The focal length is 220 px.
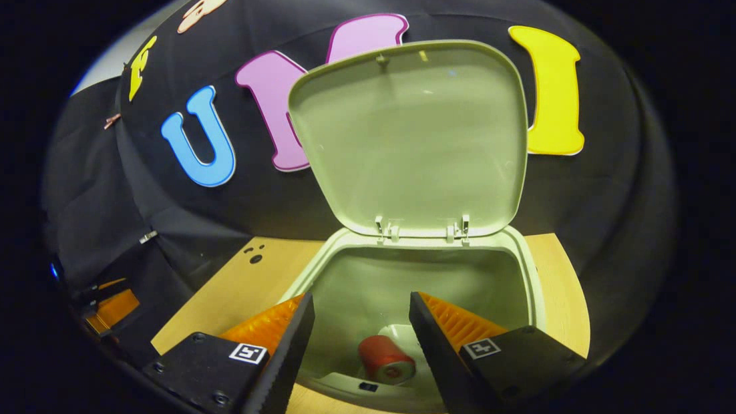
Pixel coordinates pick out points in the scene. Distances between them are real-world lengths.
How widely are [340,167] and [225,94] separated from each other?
0.405 meters

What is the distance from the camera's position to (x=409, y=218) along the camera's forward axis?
20.8cm

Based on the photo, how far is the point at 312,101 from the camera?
0.506 feet

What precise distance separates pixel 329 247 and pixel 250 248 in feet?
2.278

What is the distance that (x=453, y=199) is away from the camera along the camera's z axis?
0.582 ft

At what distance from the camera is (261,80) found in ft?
1.004

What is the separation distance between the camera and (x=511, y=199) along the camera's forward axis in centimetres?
15.4

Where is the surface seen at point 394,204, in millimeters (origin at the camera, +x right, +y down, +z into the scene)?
(25, -3, 204)

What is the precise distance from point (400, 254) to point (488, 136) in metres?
0.174

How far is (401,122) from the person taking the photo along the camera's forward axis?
0.149 meters

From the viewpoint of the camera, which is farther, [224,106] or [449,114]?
[224,106]

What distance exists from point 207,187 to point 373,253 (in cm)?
62.0

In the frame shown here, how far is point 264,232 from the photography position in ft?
2.337

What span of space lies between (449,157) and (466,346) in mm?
143

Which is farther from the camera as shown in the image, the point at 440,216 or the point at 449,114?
the point at 440,216

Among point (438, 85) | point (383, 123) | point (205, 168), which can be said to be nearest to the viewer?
point (438, 85)

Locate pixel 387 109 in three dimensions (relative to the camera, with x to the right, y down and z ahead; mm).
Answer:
(15, -82, 144)

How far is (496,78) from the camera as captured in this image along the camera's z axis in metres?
0.099

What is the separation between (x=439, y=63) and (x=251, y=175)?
0.521 m

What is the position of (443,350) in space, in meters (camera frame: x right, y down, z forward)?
(0.036, 0.074, 0.072)

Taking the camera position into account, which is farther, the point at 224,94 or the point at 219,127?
the point at 219,127

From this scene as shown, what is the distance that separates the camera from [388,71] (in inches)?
4.77

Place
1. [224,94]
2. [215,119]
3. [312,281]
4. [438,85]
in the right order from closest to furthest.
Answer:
[438,85]
[312,281]
[224,94]
[215,119]
